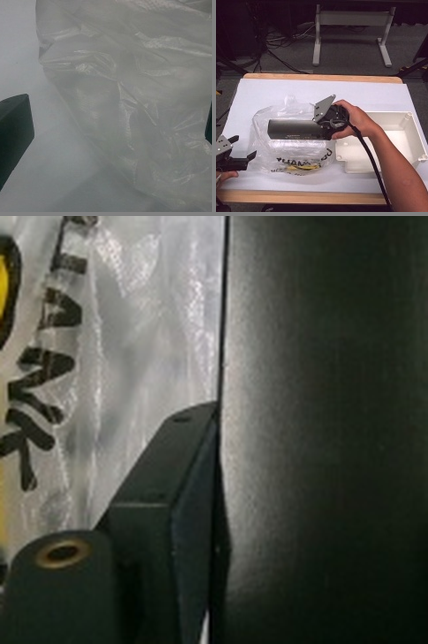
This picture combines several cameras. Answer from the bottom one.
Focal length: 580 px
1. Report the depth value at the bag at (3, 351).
20.0 cm.
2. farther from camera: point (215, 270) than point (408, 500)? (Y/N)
Y.
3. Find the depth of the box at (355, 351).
9.2 cm.
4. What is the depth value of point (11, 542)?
18.6 cm.
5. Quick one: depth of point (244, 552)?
8.7 cm.
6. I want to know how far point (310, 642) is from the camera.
8.1 cm.
